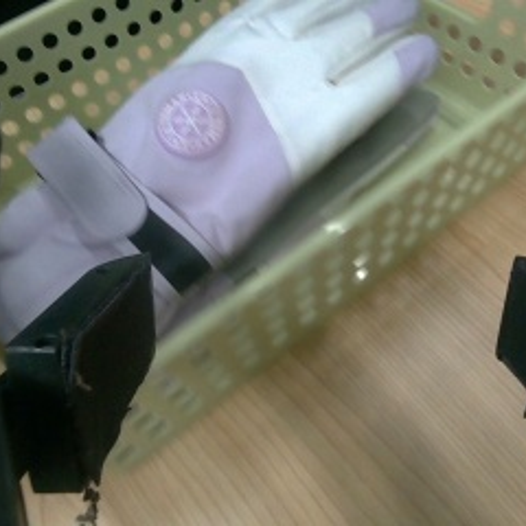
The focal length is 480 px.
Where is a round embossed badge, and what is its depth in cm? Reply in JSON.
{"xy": [191, 115], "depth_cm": 19.7}
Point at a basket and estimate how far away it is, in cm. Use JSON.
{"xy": [60, 64], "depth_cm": 26.9}
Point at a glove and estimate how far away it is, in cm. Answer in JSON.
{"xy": [301, 66], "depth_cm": 20.5}
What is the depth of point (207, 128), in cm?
19.7
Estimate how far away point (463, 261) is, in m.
0.231
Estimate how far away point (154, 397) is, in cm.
16.3
